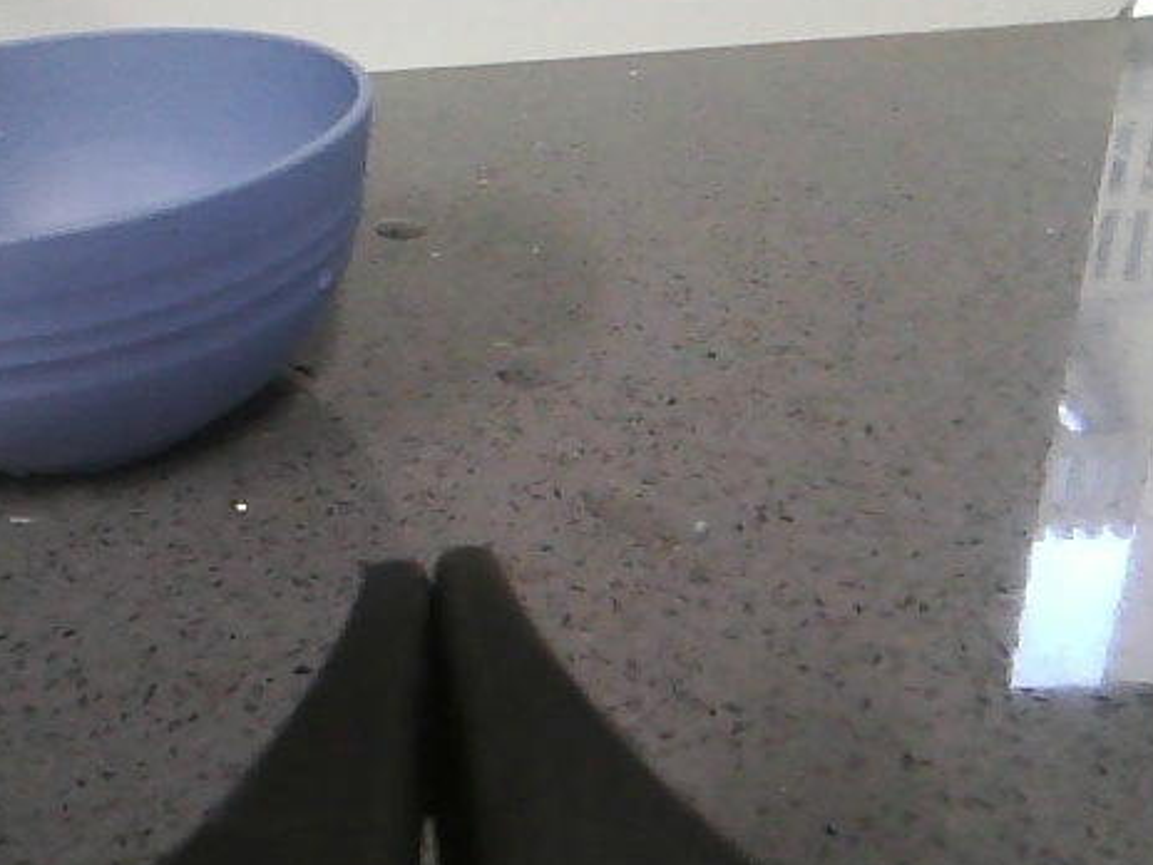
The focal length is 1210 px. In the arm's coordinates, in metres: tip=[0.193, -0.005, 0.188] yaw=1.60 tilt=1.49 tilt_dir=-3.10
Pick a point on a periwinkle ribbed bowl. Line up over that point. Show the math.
Periwinkle ribbed bowl: at (33, 242)
Spot straight below the gripper: below the image
Gap right in the image ≈ -0.066 m
Gap up in the image ≈ 0.098 m
Image right, in the arm's axes = (cos(yaw), sin(yaw)) = (cos(1.60), sin(1.60)) = (-0.029, 1.000)
Image up, in the arm's axes = (-sin(yaw), cos(yaw)) = (-1.000, -0.029)
Move = gap right × image right + gap up × image up = -0.066 × (-0.029, 1.000) + 0.098 × (-1.000, -0.029) = (-0.096, -0.069) m
Goal = tip + move = (0.193, -0.005) + (-0.096, -0.069) = (0.097, -0.074) m
Distance to move = √((-0.096)² + (-0.069)²) = 0.118 m
Lined up to begin with (within 0.02 m)? 0.118 ≥ 0.02, so no
